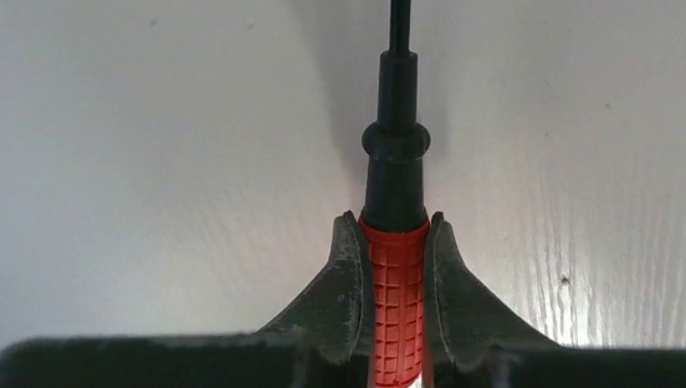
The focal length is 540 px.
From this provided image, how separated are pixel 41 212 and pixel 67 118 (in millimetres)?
37

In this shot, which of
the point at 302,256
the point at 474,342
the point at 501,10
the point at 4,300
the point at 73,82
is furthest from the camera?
the point at 4,300

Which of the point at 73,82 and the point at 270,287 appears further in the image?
the point at 270,287

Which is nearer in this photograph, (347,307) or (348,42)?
(347,307)

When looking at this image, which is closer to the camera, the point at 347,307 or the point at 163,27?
the point at 347,307

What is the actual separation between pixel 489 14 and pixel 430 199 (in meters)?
0.057

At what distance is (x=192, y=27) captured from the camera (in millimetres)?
141

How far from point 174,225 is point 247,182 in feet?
0.099

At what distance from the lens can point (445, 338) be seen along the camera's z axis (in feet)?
0.232

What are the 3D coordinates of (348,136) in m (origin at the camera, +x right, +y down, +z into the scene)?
(0.002, -0.016, 0.153)

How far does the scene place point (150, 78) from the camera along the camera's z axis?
0.150 metres

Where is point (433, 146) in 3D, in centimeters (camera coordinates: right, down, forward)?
(2.6, -1.4, 15.1)

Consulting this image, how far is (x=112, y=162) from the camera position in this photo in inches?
6.55

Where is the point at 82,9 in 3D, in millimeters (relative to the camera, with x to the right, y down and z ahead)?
(-66, -47, 142)

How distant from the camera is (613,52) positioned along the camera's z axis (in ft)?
0.429

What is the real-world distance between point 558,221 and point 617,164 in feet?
0.082

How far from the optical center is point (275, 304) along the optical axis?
0.191m

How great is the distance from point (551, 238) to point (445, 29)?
0.076 metres

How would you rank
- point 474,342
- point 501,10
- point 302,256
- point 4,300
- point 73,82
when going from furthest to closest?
point 4,300, point 302,256, point 73,82, point 501,10, point 474,342

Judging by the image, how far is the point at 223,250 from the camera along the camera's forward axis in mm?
180

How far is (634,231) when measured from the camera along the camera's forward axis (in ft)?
0.525

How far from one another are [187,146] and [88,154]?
0.030m

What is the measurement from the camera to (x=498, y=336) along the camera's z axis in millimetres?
74
